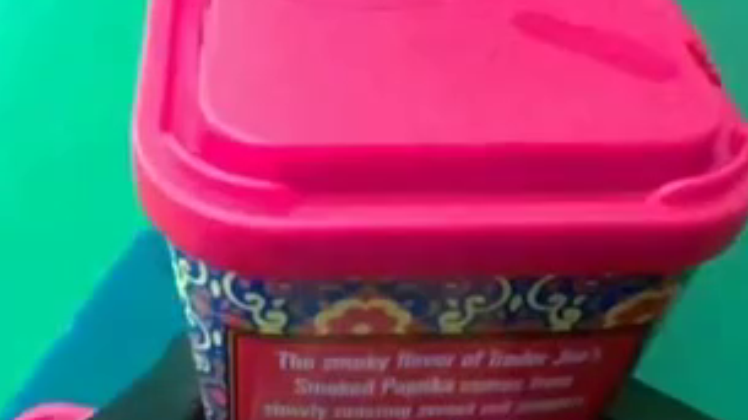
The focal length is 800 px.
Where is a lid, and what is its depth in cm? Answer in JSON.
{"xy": [432, 106], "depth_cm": 5.4}
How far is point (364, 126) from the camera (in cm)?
5.3
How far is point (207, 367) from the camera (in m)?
0.068
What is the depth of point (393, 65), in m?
0.057
